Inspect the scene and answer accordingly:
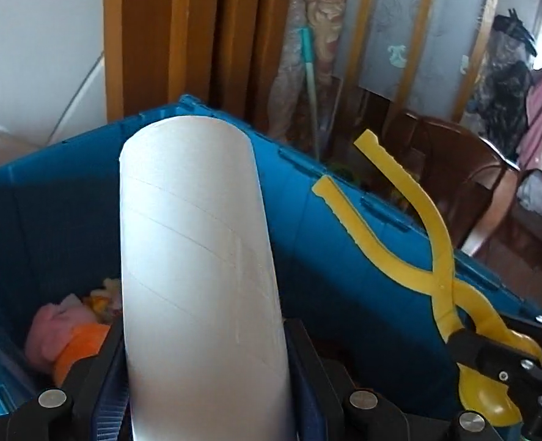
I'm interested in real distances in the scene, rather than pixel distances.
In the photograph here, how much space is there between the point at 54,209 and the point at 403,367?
50.0 centimetres

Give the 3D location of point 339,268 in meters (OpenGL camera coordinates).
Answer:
(0.085, -0.059, -0.460)

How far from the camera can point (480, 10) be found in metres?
0.975

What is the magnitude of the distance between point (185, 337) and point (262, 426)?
0.028 meters

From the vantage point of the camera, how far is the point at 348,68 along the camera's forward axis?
1.334 metres

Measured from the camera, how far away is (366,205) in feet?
1.344

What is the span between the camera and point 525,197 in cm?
292.1

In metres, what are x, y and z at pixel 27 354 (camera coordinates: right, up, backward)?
(-0.291, -0.166, -0.370)

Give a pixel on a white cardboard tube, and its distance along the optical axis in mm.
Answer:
(199, 300), 86 mm

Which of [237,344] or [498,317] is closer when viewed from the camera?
[237,344]

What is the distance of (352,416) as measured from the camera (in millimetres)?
75

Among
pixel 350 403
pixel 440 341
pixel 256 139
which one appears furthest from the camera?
pixel 256 139

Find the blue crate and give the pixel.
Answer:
(352, 251)

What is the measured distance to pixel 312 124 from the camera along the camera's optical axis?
121.0 centimetres

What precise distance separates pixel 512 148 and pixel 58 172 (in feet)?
11.891

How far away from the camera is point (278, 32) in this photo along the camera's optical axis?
2.956 ft

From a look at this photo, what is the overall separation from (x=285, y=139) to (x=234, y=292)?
3.840ft

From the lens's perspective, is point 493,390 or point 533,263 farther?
point 533,263

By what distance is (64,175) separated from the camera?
0.428 meters
